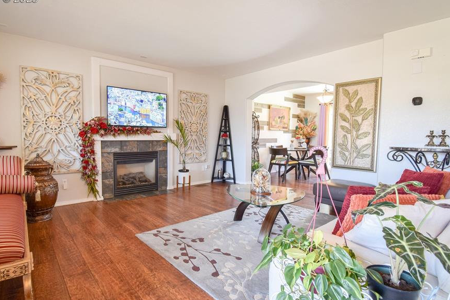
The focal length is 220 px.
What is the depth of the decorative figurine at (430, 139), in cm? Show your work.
Opposite edges: (430, 130), (430, 146)
Physical span ≈ 19.0 cm
Apparent span = 146 − 130 = 16 px
Distance from the camera = focal length × physical span / apparent span = 220 × 19.0 / 16 = 261.2 cm
